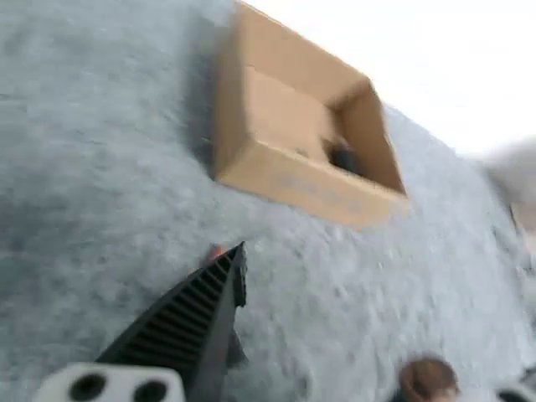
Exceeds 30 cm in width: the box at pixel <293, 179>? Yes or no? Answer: no
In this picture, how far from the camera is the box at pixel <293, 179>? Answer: ~263 mm
